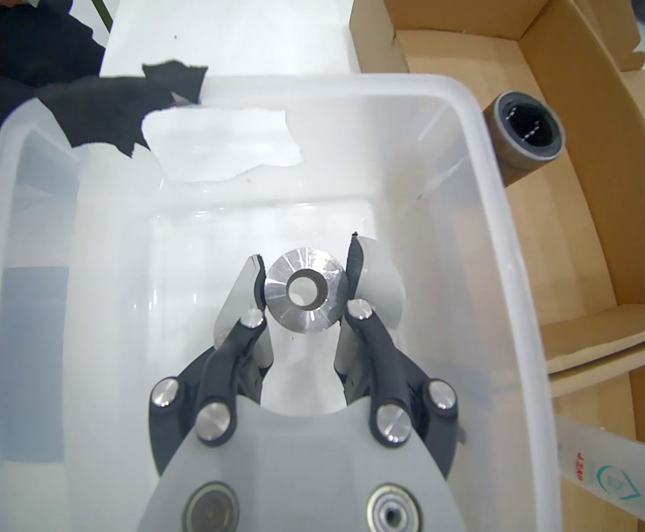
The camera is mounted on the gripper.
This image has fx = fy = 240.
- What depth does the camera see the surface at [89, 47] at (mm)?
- About 362 millimetres.
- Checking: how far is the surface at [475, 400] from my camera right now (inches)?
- Roughly 4 inches.
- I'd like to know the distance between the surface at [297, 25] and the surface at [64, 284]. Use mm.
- Somewhere around 296 millimetres.
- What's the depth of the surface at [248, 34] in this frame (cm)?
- Close to 22 centimetres.
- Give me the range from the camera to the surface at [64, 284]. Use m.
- That's 0.13 metres.
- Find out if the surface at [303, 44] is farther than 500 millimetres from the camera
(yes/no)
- no
